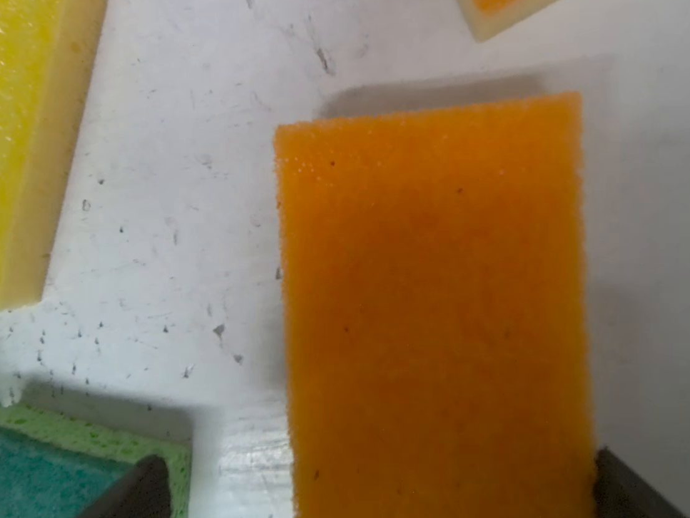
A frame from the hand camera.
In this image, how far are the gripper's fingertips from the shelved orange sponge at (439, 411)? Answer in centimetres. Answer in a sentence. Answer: The shelved orange sponge at (439, 411) sits 2.0 cm from the gripper's fingertips.
